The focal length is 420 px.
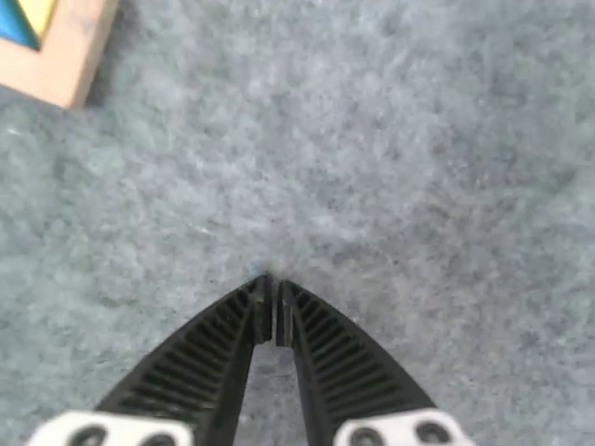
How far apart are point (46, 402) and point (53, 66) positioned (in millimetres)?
92

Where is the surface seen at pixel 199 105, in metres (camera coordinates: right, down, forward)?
(-0.028, -0.031, 0.109)

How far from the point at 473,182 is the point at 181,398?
0.097 meters

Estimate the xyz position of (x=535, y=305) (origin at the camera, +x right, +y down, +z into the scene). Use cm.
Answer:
(7.3, 2.6, 13.4)

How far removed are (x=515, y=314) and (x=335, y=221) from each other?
6.7 centimetres

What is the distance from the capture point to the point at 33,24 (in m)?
0.092

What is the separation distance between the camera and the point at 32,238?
10.9 centimetres

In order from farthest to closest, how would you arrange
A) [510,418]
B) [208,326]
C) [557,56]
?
[510,418] > [557,56] > [208,326]

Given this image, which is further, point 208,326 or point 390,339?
point 390,339

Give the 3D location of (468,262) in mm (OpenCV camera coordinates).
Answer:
(49, 12, 128)

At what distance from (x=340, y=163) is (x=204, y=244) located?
1.75 inches

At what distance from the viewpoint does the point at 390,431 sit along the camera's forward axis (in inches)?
2.84

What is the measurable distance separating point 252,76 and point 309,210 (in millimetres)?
39

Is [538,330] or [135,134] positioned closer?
[135,134]

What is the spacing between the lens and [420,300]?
0.422ft

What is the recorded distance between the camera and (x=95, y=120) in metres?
0.106

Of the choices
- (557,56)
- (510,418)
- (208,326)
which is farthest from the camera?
(510,418)

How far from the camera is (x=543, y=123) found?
0.405 ft

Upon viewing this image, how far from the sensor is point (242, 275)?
120mm

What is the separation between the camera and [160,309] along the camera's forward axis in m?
0.119

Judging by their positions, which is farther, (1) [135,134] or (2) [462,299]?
(2) [462,299]

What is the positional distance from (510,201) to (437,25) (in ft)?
0.181

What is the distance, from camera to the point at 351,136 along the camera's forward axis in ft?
0.384
